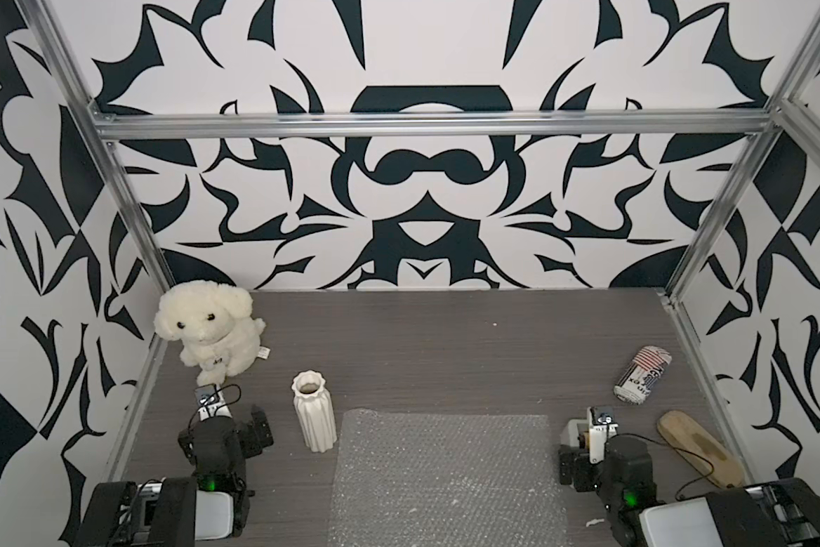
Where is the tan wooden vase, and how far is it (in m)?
(696, 444), 0.949 m
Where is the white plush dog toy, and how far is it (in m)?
(215, 327), 0.948 m
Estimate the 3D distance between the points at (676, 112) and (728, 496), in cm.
74.5
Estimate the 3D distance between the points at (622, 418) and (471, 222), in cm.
50.2
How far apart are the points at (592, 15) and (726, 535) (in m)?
0.762
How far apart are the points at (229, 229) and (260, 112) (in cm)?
28.2
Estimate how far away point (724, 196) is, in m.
1.056
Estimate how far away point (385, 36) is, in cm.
85.1
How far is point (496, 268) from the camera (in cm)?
122.7
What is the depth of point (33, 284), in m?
0.819
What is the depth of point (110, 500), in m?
0.502
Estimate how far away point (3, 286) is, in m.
0.730
